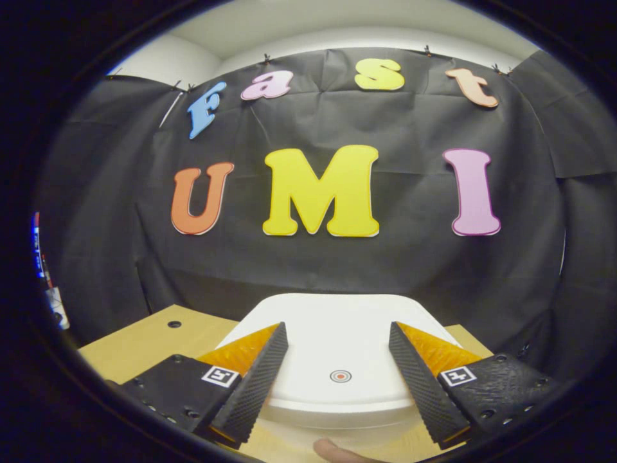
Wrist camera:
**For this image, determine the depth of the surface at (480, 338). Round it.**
In camera coordinates, the surface at (480, 338) has a depth of 44 cm.

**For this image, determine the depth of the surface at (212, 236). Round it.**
In camera coordinates, the surface at (212, 236) has a depth of 67 cm.

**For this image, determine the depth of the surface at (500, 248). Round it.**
In camera coordinates, the surface at (500, 248) has a depth of 42 cm.

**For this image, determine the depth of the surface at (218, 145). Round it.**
In camera coordinates, the surface at (218, 145) has a depth of 69 cm.

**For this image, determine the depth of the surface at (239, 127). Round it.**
In camera coordinates, the surface at (239, 127) has a depth of 67 cm.

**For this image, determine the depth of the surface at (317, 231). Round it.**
In camera coordinates, the surface at (317, 231) has a depth of 60 cm.

